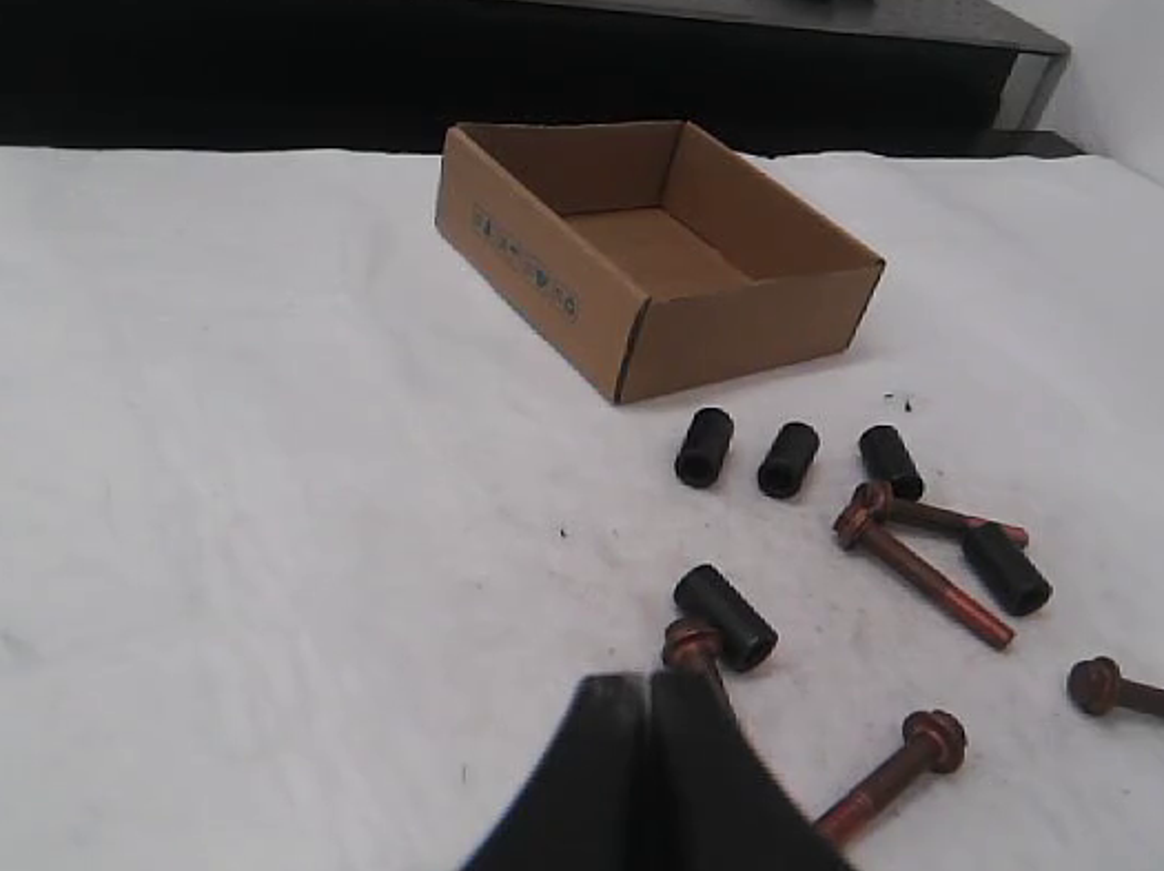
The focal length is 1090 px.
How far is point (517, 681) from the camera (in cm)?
31.7
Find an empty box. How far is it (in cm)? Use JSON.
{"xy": [535, 269], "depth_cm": 46.2}
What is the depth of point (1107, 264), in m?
0.697
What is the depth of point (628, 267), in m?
0.538
